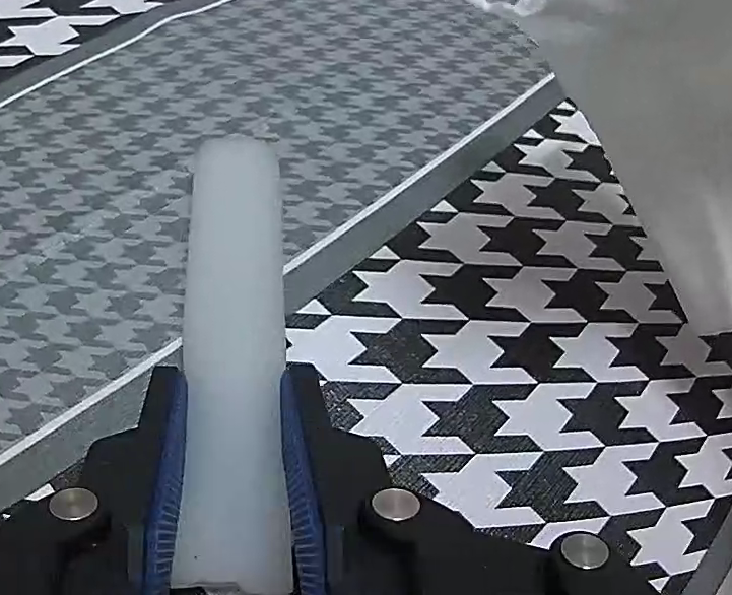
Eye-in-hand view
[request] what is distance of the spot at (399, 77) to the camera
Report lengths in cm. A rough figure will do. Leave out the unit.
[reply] 20
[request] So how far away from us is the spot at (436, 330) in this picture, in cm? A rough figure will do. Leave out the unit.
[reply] 15
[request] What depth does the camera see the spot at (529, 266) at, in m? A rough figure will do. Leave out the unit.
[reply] 0.16
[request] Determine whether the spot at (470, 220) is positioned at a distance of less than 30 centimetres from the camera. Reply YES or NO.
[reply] YES
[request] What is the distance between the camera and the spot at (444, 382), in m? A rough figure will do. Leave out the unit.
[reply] 0.14
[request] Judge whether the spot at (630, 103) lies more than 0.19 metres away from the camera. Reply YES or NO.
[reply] NO
